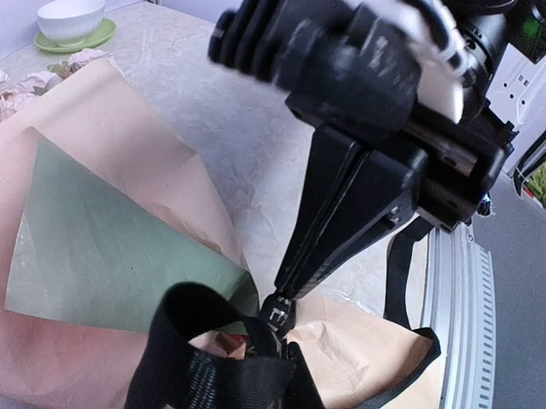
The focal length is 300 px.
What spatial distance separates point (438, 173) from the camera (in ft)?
0.371

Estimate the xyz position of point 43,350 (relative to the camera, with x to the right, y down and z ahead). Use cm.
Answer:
(-12.6, 8.0, 11.7)

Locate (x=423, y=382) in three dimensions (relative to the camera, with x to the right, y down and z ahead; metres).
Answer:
(0.103, 0.122, 0.165)

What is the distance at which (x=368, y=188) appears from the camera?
0.113 meters

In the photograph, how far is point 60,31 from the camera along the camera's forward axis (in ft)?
1.058

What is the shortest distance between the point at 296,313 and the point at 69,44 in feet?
1.624

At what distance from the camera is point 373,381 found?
0.147 m

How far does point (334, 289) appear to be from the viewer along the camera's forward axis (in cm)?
26.5

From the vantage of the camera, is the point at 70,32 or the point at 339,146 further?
the point at 70,32

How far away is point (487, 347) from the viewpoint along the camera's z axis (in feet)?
0.876

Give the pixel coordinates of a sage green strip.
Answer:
(103, 247)

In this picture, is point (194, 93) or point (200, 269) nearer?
point (200, 269)

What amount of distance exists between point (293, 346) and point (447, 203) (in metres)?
0.093

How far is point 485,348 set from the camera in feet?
0.867

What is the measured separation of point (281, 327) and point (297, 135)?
290 millimetres

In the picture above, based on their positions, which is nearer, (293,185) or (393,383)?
(393,383)

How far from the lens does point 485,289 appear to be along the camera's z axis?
322 millimetres

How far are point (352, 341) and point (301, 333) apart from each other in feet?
0.106
